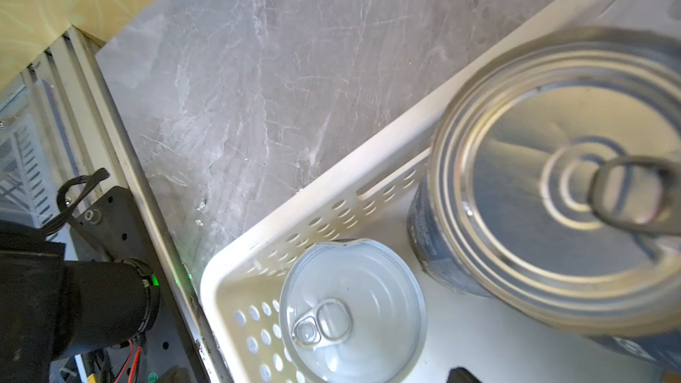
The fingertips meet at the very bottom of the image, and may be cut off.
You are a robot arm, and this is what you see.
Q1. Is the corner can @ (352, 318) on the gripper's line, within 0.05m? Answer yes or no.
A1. Yes

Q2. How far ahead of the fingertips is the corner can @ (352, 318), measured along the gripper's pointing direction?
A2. 1.7in forward.

